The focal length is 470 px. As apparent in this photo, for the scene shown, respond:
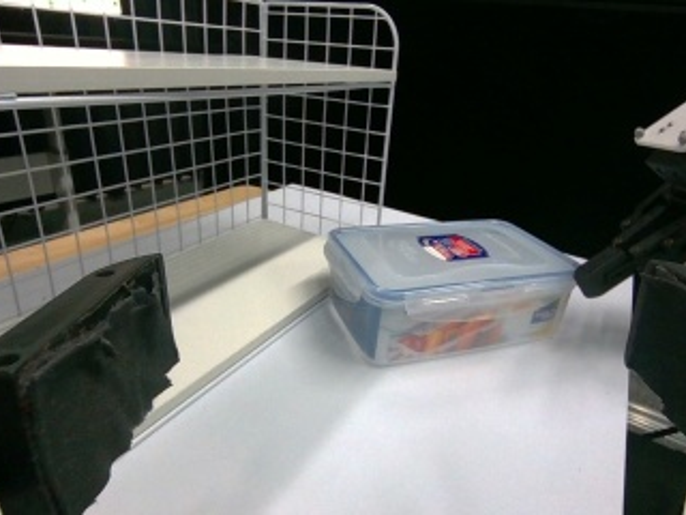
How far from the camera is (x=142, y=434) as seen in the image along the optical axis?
0.272 m

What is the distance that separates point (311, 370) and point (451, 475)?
12.2 centimetres

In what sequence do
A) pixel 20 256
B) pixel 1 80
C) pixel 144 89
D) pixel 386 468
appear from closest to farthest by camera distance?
pixel 1 80 → pixel 144 89 → pixel 386 468 → pixel 20 256

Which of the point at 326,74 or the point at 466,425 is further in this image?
the point at 326,74

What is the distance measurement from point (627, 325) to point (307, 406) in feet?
1.043

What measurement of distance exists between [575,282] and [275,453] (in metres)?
0.263

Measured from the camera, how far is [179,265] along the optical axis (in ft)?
1.457

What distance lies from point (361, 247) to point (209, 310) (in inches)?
5.23

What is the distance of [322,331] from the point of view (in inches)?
15.19

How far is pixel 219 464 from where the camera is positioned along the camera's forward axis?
0.258 metres

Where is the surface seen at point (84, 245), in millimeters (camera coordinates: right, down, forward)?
(-262, -12, 479)

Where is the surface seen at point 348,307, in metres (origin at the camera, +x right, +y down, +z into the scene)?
(0.005, 0.039, 0.365)

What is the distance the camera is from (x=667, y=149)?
1.027ft

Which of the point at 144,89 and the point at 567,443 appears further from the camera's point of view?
the point at 567,443

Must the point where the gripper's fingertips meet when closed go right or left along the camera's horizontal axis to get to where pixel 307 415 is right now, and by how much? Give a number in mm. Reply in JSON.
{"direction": "left", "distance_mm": 35}

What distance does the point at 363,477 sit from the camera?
257 millimetres

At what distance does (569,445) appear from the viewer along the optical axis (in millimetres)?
288

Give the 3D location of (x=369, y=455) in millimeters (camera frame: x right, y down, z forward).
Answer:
(16, 116, 271)

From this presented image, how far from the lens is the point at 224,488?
9.67 inches

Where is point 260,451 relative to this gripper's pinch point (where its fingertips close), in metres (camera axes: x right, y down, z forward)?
(-0.060, 0.104, 0.155)

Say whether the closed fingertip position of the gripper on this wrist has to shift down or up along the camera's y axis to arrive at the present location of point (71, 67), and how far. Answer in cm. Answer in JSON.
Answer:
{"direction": "up", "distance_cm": 8.0}

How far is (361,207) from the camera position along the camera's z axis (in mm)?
688

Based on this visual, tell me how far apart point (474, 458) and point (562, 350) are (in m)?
0.157

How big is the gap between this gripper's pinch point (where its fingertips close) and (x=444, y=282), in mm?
230

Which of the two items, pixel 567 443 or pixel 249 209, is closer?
pixel 567 443

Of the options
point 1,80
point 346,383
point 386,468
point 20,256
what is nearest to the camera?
point 1,80

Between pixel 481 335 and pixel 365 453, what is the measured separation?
142mm
